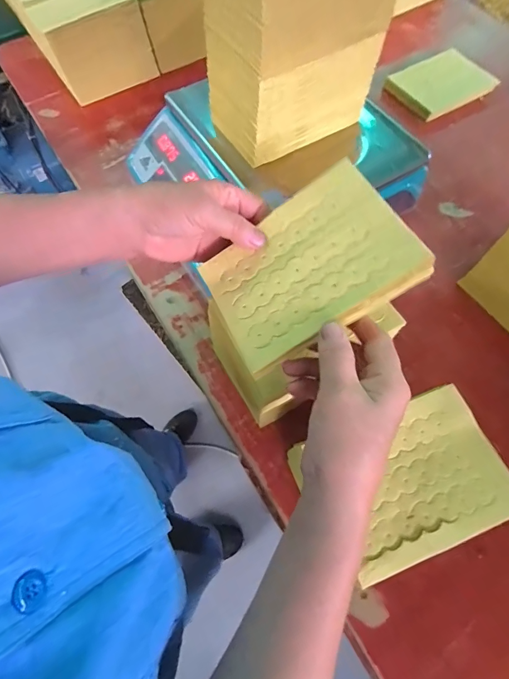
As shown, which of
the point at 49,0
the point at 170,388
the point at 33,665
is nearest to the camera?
the point at 33,665

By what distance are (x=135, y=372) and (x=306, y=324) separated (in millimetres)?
1289

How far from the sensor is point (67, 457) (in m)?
0.199

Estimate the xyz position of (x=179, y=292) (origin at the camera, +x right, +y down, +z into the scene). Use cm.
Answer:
(-10.2, -6.4, 50.0)

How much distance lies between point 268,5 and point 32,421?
377 mm

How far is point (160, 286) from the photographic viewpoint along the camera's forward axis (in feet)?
1.654

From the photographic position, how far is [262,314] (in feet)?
1.015

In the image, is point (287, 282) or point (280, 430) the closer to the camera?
point (287, 282)

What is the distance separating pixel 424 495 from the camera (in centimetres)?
31.8

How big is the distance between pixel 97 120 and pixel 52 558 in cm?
70.3

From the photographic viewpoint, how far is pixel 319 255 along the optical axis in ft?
0.991

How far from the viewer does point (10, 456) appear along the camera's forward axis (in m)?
0.178

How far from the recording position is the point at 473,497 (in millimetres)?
314

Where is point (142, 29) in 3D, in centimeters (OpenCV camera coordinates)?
(-19.0, -52.6, 62.6)

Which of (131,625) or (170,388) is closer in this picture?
(131,625)

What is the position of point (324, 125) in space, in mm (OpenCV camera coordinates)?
(87, -264, 453)

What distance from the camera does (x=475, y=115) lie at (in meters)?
0.634

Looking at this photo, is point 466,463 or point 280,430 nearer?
point 466,463

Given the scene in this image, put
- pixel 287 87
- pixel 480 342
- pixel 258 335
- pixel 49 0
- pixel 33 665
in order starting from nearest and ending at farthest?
pixel 33 665
pixel 258 335
pixel 287 87
pixel 480 342
pixel 49 0

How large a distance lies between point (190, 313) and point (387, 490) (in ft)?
1.003

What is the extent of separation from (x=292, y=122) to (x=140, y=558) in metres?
0.446

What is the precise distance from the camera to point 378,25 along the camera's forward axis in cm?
38.2

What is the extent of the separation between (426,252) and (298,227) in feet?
0.352
